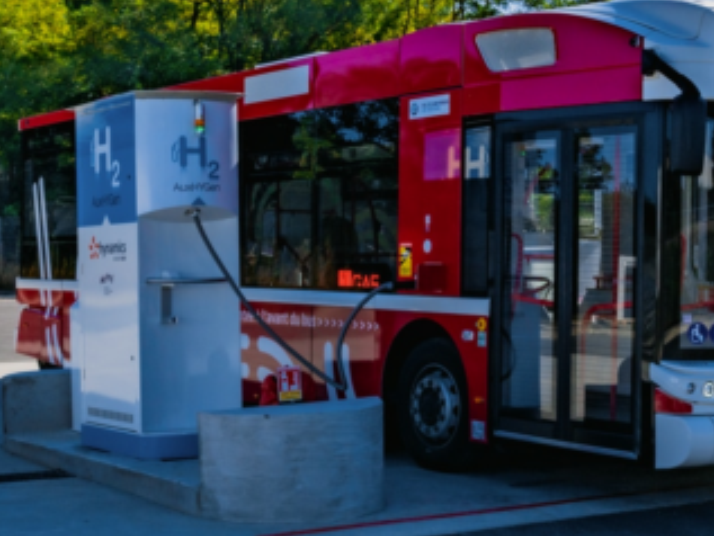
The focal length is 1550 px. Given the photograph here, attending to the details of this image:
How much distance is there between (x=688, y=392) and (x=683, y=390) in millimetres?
29

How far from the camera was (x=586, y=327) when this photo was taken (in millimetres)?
9414

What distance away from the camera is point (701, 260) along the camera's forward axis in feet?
29.3

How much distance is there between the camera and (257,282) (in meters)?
12.6

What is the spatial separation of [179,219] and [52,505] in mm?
2013

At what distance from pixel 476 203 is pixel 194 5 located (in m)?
37.8

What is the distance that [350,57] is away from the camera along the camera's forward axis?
11.6 metres

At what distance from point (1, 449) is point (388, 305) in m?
3.44

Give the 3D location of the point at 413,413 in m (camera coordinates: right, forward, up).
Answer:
(0.40, 10.83, -1.01)

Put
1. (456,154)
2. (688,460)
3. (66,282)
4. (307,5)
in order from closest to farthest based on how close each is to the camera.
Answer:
(688,460), (456,154), (66,282), (307,5)

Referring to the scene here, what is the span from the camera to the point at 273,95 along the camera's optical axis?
12520 mm

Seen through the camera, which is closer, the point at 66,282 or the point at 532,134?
the point at 532,134

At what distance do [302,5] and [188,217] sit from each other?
3440 cm

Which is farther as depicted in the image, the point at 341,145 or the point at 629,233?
the point at 341,145

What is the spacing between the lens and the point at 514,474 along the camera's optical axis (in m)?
10.6

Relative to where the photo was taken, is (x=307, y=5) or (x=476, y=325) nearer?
(x=476, y=325)

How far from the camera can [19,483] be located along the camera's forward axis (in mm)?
10589

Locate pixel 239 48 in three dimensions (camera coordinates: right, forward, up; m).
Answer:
(-3.26, 44.00, 6.20)

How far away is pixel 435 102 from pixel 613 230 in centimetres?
195

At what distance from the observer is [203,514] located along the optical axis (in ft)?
29.6

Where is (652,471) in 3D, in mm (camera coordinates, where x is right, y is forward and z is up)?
(2086, 10839, -1442)

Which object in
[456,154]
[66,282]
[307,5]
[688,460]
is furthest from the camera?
[307,5]

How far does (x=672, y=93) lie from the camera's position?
8.90 m
